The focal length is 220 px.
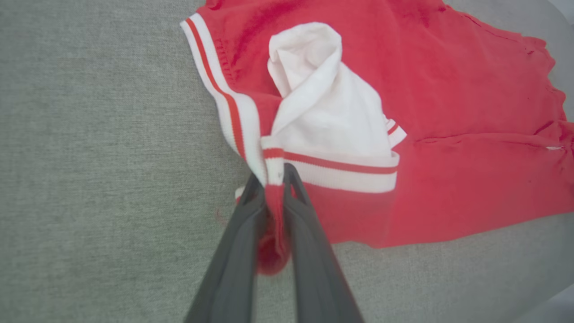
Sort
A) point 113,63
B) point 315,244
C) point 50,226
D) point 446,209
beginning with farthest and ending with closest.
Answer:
point 446,209 > point 113,63 > point 50,226 > point 315,244

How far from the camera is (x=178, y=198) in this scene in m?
0.133

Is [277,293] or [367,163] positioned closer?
[367,163]

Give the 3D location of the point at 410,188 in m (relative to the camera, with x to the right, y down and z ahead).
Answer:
(0.100, 0.028, 0.176)

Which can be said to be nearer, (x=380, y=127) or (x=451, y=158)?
(x=380, y=127)

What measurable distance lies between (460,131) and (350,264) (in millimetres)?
164

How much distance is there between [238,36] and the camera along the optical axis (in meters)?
0.158

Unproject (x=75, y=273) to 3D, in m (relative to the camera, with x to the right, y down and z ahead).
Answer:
(-0.115, 0.066, 0.113)

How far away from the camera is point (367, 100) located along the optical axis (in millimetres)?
125

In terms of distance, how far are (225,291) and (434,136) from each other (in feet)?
0.695

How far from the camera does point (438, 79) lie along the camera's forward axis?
0.212 m

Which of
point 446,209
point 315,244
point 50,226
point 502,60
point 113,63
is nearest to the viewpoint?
point 315,244

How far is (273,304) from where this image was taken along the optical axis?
141 mm

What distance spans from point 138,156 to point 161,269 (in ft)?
0.223

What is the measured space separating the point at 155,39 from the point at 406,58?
21.4cm

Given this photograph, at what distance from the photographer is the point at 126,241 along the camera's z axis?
0.122 meters

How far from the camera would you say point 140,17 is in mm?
152

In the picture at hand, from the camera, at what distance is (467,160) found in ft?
0.646

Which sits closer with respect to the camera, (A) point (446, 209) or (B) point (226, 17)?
(B) point (226, 17)

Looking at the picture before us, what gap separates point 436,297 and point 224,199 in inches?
7.70

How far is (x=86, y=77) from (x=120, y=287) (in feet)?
0.421

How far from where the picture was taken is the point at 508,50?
261mm

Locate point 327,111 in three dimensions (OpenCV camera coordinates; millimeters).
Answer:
(22, -22, 114)
